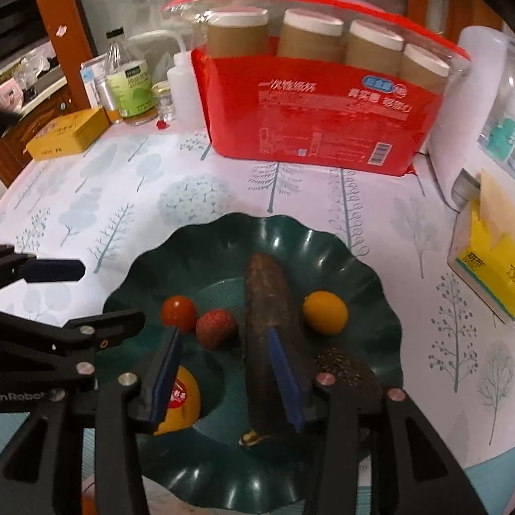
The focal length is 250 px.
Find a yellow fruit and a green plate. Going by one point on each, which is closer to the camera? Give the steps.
Yellow fruit: pixel (324, 310), depth ≈ 16.6 cm
Green plate: pixel (200, 462), depth ≈ 13.9 cm
Depths: 13.9 < 16.6
Closer to the camera: green plate
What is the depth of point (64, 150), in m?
0.360
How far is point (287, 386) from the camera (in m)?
0.085
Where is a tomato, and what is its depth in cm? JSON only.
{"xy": [178, 309], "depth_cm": 18.4}
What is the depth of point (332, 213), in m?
0.246
